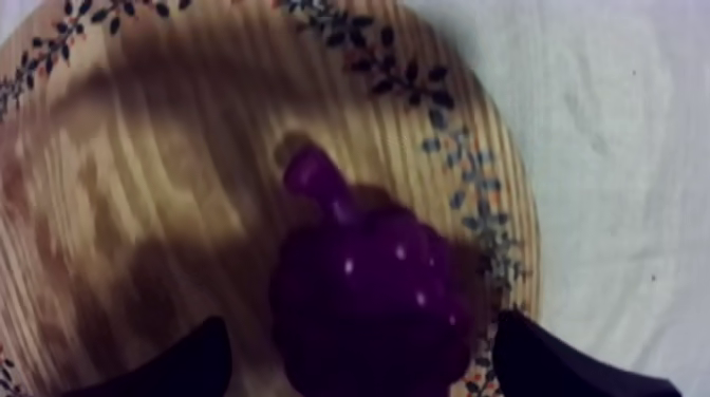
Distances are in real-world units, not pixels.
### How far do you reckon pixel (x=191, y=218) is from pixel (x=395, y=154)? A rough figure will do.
91 mm

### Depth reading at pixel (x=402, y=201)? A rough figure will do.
163 mm

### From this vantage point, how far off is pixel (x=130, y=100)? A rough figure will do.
159 mm

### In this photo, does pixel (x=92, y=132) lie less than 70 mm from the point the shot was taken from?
No

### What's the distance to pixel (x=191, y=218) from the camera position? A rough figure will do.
168 mm

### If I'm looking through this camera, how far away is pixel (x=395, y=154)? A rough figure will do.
162 mm

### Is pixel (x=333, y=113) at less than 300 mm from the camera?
Yes

